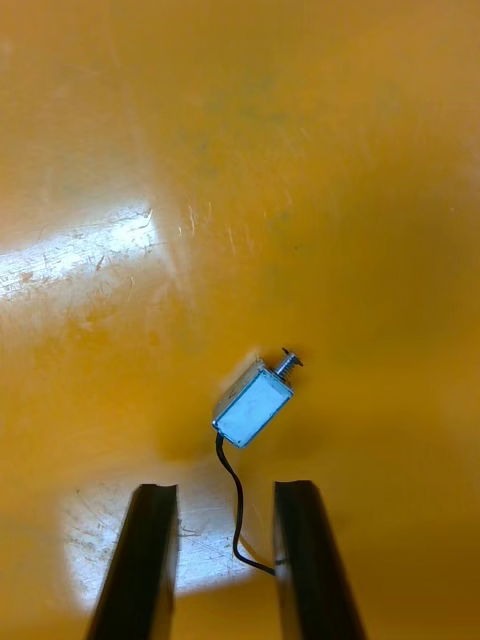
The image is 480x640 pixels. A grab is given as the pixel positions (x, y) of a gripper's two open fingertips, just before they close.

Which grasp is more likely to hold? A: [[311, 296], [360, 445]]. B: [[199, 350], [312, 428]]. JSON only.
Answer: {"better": "B", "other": "misses"}

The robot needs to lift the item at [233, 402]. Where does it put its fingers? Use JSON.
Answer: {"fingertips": [[205, 357], [297, 436]]}

